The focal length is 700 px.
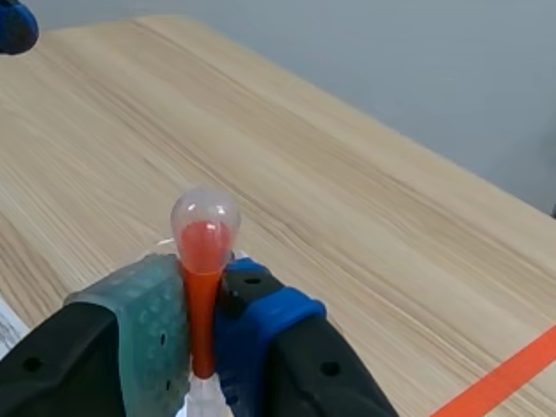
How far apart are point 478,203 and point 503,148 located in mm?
666

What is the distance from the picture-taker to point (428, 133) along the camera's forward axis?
127.0cm

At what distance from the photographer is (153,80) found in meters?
0.768

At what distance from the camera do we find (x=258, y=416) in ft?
0.336

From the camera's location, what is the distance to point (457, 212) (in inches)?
24.43

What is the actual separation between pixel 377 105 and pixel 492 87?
197 millimetres

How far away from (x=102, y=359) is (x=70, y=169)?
1.750 feet

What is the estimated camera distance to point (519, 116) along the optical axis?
1218 mm

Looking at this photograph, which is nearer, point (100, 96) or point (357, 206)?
point (357, 206)

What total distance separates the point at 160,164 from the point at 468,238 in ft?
0.899

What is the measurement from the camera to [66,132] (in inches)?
25.72

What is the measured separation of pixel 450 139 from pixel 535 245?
0.705m

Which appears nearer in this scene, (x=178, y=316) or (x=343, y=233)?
(x=178, y=316)

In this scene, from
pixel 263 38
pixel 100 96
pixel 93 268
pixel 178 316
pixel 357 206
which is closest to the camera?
pixel 178 316

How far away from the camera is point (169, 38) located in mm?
878

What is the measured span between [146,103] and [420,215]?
30.3cm

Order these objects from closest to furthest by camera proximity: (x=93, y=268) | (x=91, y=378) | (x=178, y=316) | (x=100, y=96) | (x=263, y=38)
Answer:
(x=91, y=378)
(x=178, y=316)
(x=93, y=268)
(x=100, y=96)
(x=263, y=38)

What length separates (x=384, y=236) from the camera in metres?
0.573

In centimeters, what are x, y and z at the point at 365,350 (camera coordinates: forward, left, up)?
(45.7, -5.8, -9.5)

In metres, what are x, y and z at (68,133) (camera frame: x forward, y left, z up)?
(0.651, 0.195, 0.068)

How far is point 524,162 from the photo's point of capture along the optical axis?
4.144ft

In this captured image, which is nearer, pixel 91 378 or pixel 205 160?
pixel 91 378

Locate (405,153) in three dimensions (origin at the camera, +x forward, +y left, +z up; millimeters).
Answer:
(698, -126, 53)
